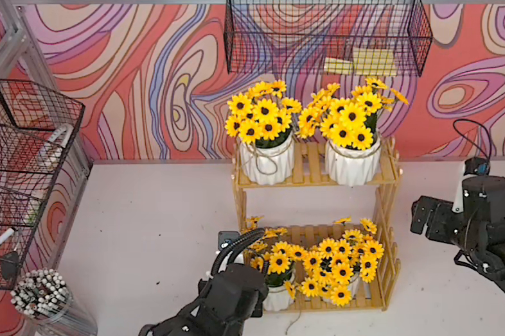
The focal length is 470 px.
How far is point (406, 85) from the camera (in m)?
1.111
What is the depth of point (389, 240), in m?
0.892
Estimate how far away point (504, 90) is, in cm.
112.2
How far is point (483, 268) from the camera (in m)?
0.629
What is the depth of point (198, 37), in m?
1.011
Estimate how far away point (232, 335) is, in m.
0.645
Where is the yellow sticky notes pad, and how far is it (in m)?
(381, 62), 0.847 m
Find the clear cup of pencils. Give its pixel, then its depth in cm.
(42, 295), 77.1 cm
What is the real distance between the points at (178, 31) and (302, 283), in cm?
59.1
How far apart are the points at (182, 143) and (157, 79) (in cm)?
19.0
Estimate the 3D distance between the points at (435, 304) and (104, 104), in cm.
88.1
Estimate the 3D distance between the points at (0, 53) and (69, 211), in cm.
41.5
